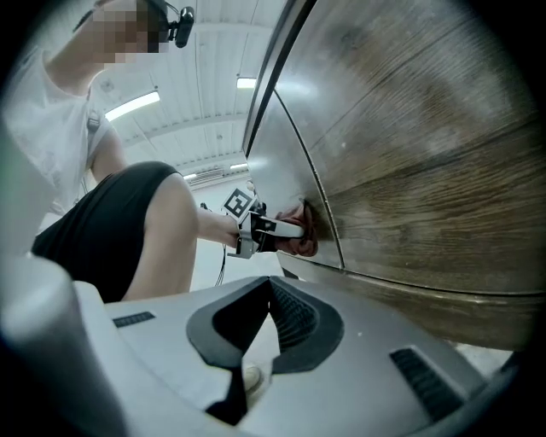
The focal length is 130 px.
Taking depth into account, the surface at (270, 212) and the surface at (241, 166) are 445.9cm apart.
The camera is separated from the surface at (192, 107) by 180.5cm.
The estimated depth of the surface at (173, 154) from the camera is 278.6cm.
